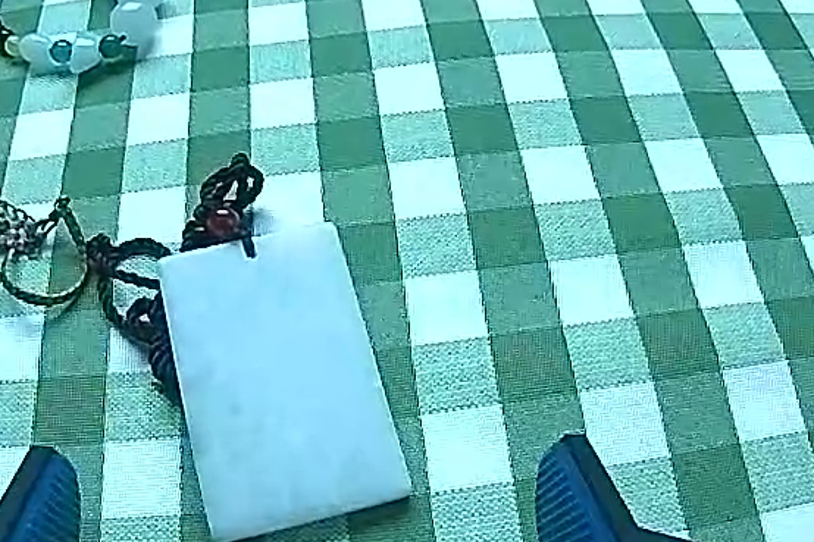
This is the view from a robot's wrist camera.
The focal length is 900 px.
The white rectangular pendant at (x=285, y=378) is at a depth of 15.3 centimeters.
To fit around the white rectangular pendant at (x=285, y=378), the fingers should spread 3.4 centimeters.
